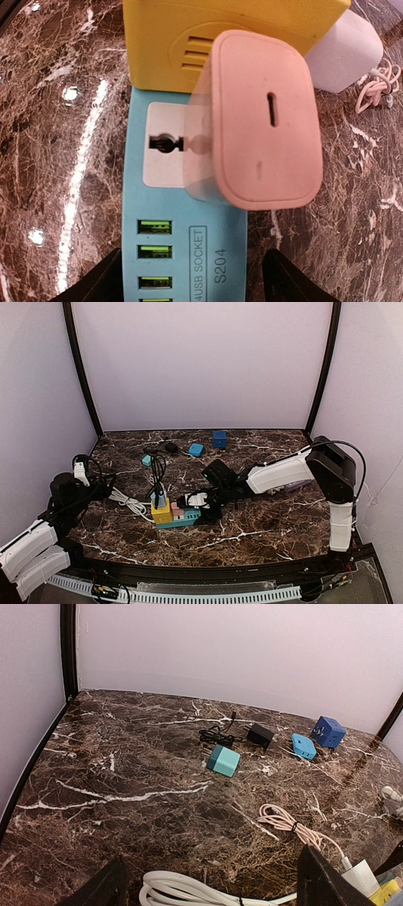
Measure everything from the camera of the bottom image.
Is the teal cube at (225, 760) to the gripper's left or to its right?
right
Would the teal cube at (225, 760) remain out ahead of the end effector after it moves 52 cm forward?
no
